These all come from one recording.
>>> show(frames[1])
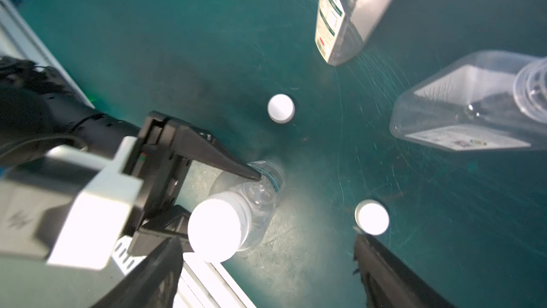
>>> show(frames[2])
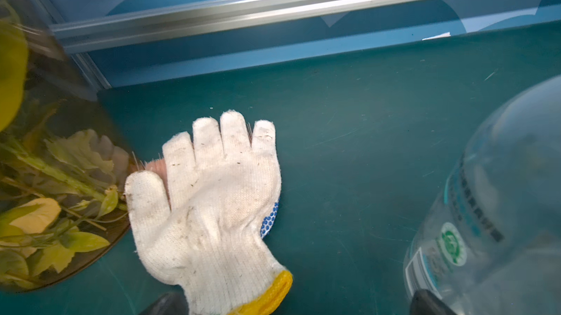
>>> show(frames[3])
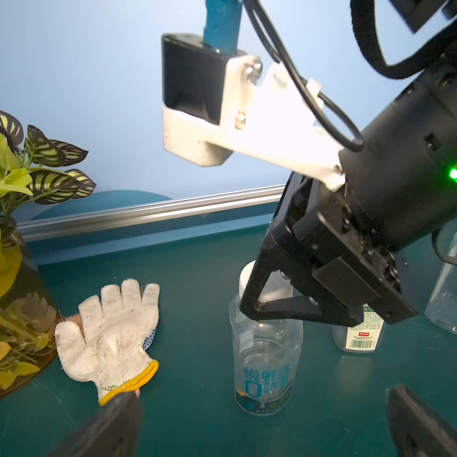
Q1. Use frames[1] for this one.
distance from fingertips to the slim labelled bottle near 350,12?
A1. 209mm

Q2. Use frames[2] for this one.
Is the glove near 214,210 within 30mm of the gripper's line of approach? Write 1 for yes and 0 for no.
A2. 0

